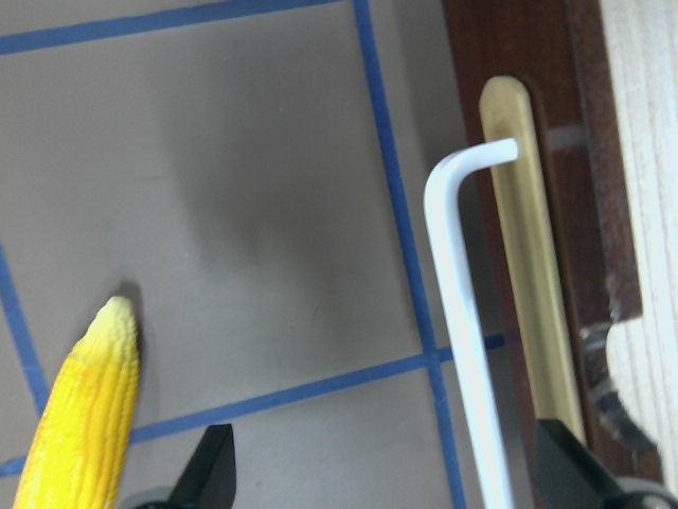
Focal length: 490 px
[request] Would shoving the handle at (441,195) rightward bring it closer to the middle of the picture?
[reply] no
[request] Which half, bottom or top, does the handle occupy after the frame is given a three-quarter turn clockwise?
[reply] top
